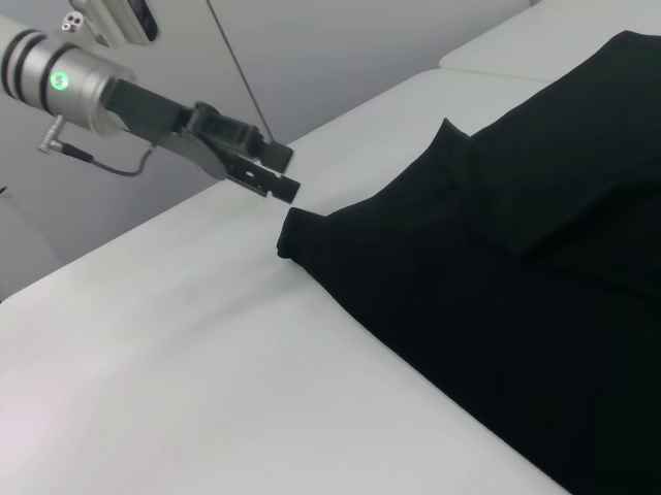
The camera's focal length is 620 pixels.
The estimated depth of the spot at pixel column 622, row 292 from the camera is 13.4 in.
Subtracting the depth of the spot at pixel column 185, row 217 from that of the spot at pixel column 16, row 278 gives 7.3 in.
As far as I can tell, the spot at pixel column 466, row 466 is 11.3 in from the camera.
Of the two, the spot at pixel column 387, row 460 and the spot at pixel column 335, row 389, the farther is the spot at pixel column 335, row 389.
The spot at pixel column 293, row 101 sits 33.5 in from the camera.
